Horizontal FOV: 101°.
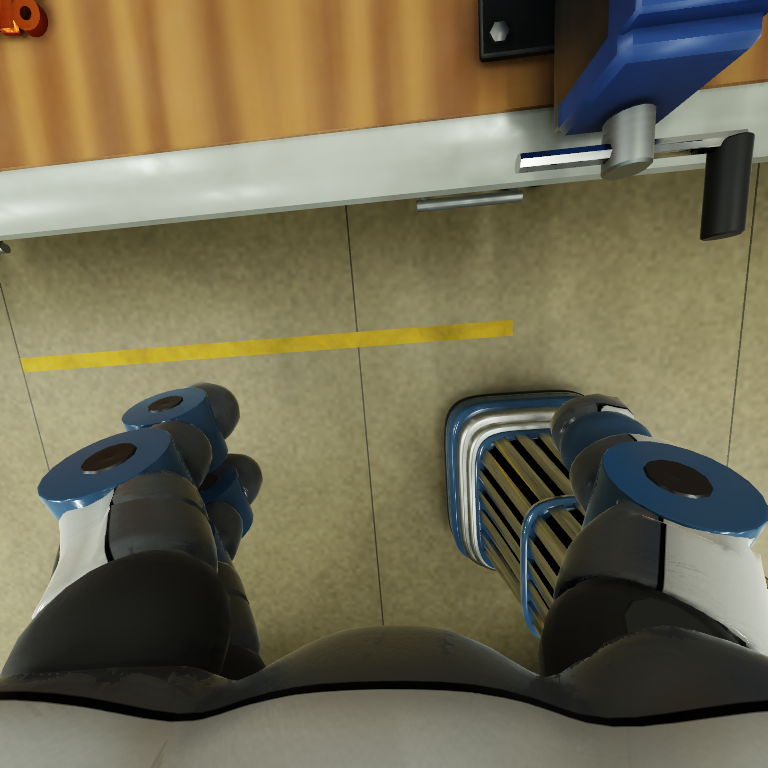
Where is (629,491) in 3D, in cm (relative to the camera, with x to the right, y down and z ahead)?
(5.0, 2.2, 6.4)

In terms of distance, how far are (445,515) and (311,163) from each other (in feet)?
3.716

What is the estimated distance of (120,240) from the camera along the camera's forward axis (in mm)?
1021

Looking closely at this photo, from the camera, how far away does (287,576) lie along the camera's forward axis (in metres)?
1.198

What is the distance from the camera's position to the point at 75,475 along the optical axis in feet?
0.207

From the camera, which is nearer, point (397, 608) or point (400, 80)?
point (400, 80)

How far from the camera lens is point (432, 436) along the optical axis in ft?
3.542

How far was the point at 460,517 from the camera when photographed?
938mm

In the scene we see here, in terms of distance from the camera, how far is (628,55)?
0.138 metres

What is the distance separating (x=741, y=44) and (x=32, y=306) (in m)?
1.652

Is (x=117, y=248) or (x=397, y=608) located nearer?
(x=117, y=248)

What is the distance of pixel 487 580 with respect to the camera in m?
1.160

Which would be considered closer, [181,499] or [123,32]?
[181,499]

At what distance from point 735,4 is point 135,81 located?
0.334m

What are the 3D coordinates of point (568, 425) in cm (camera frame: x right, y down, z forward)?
(5.9, 1.3, 10.0)

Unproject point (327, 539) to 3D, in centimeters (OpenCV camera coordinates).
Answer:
(-21.0, 57.7, 116.4)

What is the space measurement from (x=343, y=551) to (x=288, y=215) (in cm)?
117.8

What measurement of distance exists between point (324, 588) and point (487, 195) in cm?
135.5

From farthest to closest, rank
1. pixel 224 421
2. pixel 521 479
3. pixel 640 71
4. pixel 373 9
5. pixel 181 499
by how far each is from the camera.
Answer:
pixel 521 479 → pixel 373 9 → pixel 640 71 → pixel 224 421 → pixel 181 499

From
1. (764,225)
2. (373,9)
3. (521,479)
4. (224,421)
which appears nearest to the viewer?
(224,421)

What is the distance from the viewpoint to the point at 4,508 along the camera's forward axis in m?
1.208

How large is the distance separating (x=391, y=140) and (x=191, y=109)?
142 mm

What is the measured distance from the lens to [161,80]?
8.58 inches
